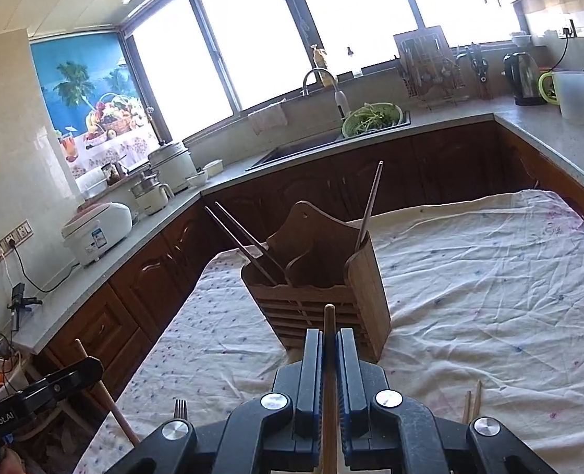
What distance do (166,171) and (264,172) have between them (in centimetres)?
73.8

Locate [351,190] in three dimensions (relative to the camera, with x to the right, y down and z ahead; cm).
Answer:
(25.7, -20.6, 138.4)

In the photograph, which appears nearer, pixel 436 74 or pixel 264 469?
pixel 264 469

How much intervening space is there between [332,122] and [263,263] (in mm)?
1551

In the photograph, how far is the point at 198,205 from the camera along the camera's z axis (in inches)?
63.87

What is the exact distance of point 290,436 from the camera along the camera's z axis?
2.79 inches

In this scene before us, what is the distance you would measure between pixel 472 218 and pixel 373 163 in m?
0.82

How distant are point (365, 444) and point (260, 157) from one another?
1.80m

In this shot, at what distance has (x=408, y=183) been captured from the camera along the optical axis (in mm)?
1282

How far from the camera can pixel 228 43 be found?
192.3 cm

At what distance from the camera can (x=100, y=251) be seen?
1264 millimetres

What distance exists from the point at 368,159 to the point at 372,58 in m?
0.86

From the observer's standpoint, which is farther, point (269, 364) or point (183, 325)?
point (183, 325)

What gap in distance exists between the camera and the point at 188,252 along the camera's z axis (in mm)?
1501

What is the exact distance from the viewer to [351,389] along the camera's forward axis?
3.28 inches

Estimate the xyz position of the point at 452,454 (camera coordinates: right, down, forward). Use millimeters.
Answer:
(37, 52, 57)

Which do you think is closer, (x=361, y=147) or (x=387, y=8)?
(x=361, y=147)

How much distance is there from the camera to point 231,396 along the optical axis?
1.270ft

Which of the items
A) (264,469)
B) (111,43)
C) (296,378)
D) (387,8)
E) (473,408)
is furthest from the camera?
(111,43)

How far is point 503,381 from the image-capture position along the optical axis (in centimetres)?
25.0

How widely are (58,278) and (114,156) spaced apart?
38.41 inches

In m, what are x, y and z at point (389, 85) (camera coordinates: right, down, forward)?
(0.514, -0.842, 1.562)

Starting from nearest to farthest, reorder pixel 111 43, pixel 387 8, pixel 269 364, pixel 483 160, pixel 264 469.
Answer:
pixel 264 469, pixel 269 364, pixel 483 160, pixel 387 8, pixel 111 43
